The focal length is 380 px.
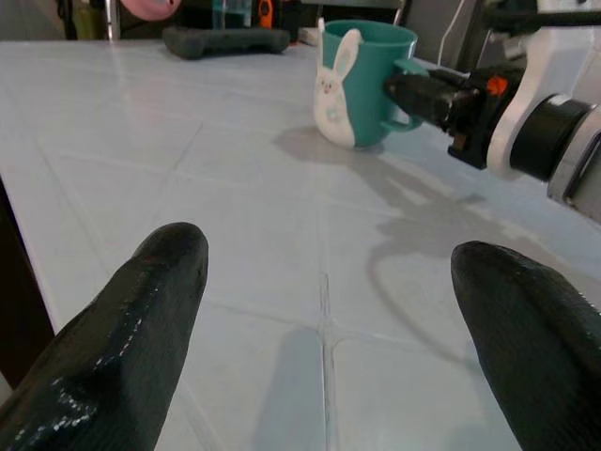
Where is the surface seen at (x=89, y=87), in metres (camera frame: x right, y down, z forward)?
(-0.233, -0.150, 0.416)

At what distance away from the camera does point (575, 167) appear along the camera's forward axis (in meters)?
0.192

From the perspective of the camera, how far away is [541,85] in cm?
20.2

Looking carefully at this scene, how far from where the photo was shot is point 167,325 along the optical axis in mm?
72

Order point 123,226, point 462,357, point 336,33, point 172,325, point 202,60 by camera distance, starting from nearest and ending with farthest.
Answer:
point 172,325
point 462,357
point 123,226
point 336,33
point 202,60

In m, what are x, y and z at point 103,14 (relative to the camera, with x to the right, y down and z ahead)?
(-0.312, -0.329, 0.597)

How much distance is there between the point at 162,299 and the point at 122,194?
0.671 feet

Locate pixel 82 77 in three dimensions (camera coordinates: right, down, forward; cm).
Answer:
(-25.6, -17.1, 44.1)

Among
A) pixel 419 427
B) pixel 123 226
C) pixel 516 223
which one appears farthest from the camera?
pixel 516 223

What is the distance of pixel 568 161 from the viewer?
0.635 ft

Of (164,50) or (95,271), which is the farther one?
(164,50)

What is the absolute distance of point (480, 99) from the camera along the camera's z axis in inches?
8.92

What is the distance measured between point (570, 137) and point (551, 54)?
0.143 feet

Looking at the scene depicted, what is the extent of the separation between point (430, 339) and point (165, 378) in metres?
0.135

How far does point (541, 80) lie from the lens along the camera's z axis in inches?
7.89

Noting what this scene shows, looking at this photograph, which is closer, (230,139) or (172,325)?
(172,325)

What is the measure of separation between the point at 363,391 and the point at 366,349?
0.021 m

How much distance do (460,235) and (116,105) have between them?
34.0 cm

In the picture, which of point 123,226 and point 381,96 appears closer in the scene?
point 123,226

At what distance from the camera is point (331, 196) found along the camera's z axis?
0.903ft

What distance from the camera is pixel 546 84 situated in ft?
0.663

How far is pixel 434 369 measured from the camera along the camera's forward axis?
16.2 centimetres

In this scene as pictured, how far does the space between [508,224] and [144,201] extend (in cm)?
25.0
